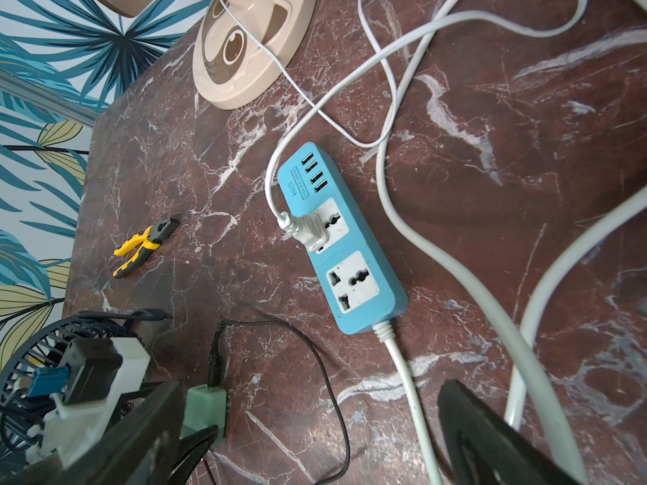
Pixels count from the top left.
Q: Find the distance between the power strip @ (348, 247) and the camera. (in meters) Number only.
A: 0.212
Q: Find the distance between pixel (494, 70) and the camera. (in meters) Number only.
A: 0.208
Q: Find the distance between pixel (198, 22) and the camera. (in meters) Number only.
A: 0.465
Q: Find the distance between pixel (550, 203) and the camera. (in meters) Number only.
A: 0.180
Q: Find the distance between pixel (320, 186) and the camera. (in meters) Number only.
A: 0.237
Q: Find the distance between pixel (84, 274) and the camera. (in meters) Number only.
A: 0.556
